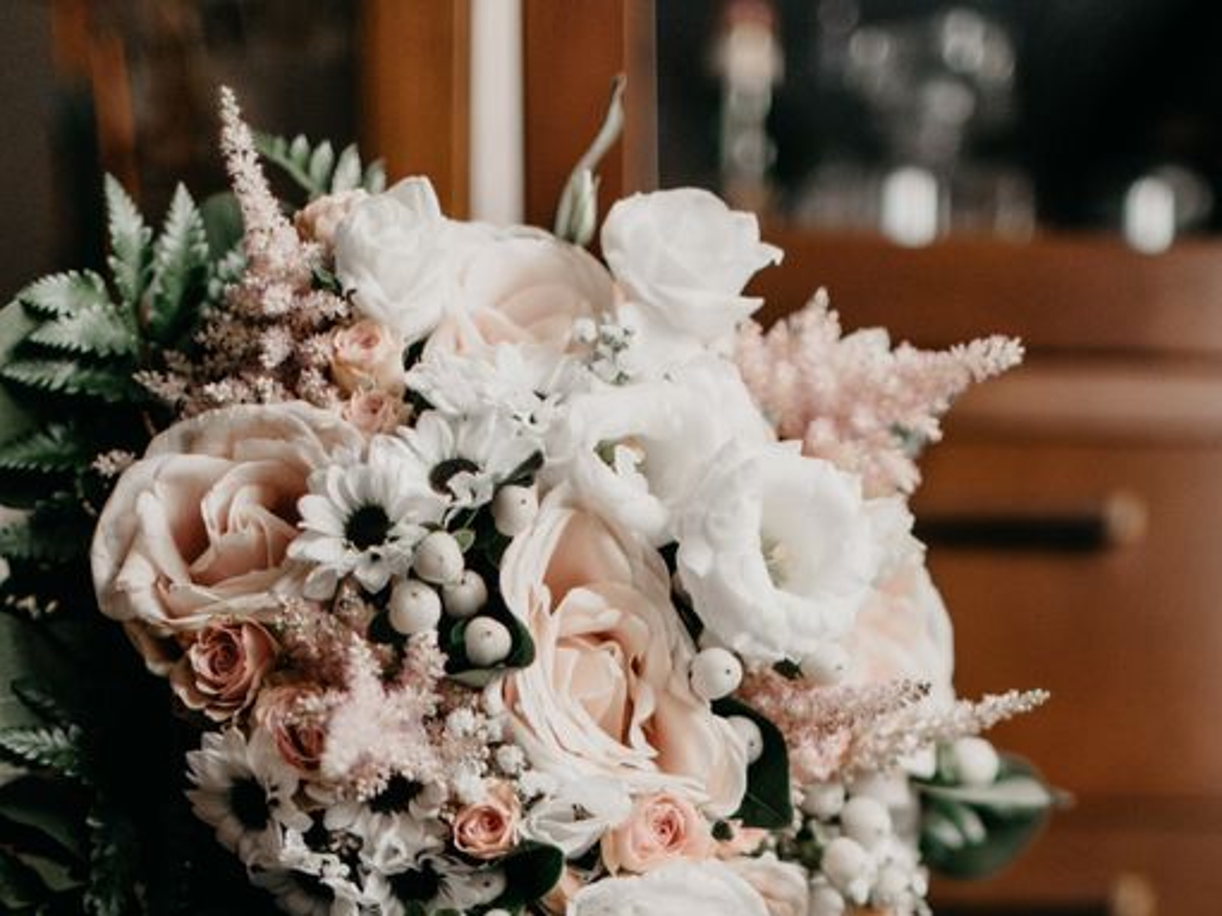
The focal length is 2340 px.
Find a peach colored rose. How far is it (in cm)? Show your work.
Position in the image: (608, 663)
Edges: (534, 522), (713, 811)
Apparent span = sqrt((713 - 534)^2 + (811 - 522)^2) = 340 px
True span: about 8.9 cm
Distance from the camera = focal length * true span / apparent span = 2340 * 8.9 / 340 = 61.3 cm
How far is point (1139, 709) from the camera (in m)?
1.195
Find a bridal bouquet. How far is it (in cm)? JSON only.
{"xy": [436, 627], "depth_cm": 60.2}
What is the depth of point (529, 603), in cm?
60.4
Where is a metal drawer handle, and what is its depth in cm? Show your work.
Position in the image: (1041, 527)
Edges: (919, 532), (1146, 522)
Apparent span = sqrt((1146 - 919)^2 + (532 - 522)^2) = 227 px
True span: about 11.6 cm
Distance from the camera = focal length * true span / apparent span = 2340 * 11.6 / 227 = 119.6 cm
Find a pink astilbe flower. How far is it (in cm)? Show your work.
Position in the image: (259, 304)
Edges: (233, 94), (257, 400)
Apparent span = sqrt((257 - 233)^2 + (400 - 94)^2) = 307 px
True span: about 8.3 cm
Distance from the camera = focal length * true span / apparent span = 2340 * 8.3 / 307 = 63.3 cm
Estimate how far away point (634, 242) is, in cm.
63.9
